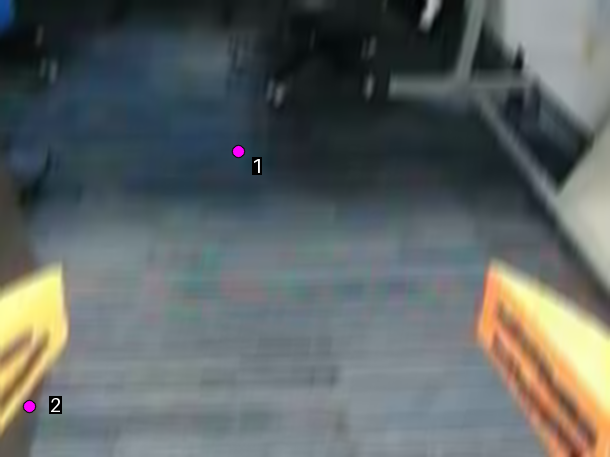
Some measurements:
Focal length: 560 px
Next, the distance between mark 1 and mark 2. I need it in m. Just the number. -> 1.01
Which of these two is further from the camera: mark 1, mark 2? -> mark 1
